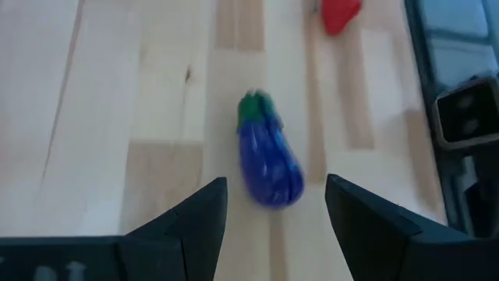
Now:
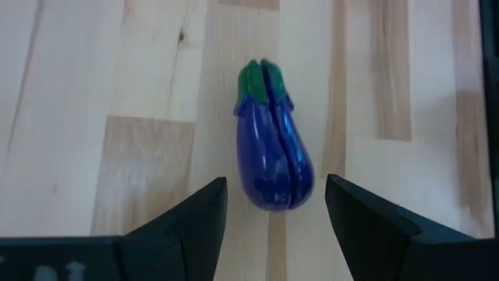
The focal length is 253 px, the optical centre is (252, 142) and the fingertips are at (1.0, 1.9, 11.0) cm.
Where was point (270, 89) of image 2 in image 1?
[264, 112]
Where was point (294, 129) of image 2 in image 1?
[286, 142]
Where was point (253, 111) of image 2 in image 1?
[252, 130]
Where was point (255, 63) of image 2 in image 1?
[251, 94]
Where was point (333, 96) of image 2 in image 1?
[312, 117]
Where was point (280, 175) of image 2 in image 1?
[278, 178]
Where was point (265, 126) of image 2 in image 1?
[263, 141]
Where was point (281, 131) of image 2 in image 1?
[277, 144]
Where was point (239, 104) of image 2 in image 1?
[240, 125]
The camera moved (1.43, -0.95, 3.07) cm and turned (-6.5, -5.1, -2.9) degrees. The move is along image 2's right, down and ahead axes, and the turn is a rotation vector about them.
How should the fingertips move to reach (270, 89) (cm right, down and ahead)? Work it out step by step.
Match in image 1: (264, 112)
Lens distortion: small
Corrected for the turn = (264, 112) rotated by (6.5, 5.1, 2.9) degrees = (290, 83)
Disparity in x = 290 - 270 = 20 px
Pixels from centre = 290 - 252 = 38 px
Depth = (focal length × move right - pixels from centre × move ahead) / disparity = (253 × 1.43 - 38 × 3.07) / 20 = (361.79 - 116.66) / 20 = 245.13 / 20 = 12.3 cm
Right of the camera = (x - centre x) × depth / focal length = (270 - 252) × 12.3 / 253 = 0.9 cm
Down from the camera = (y - centre y) × depth / focal length = (89 - 142) × 12.3 / 253 = -2.6 cm
From the fingertips = (right, down, depth) - fingertips = (0.9, -2.6, 12.3) - (1.0, 1.9, 11.0) = (-0.1, -4.5, 1.3) cm
Between the fingers? no
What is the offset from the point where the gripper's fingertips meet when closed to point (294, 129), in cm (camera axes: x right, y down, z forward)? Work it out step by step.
Match in image 1: (286, 142)
Lens distortion: small, but the point shifts too little to triangulate reliably
Depth ≈ 11.5 cm
Right of the camera = (x - centre x) × depth / focal length = (294 - 252) × 11.5 / 253 = 1.9 cm
Down from the camera = (y - centre y) × depth / focal length = (129 - 142) × 11.5 / 253 = -0.6 cm
From the fingertips = (right, down, depth) - fingertips = (1.9, -0.6, 11.5) - (1.0, 1.9, 11.0) = (0.9, -2.5, 0.5) cm
Between the fingers? no
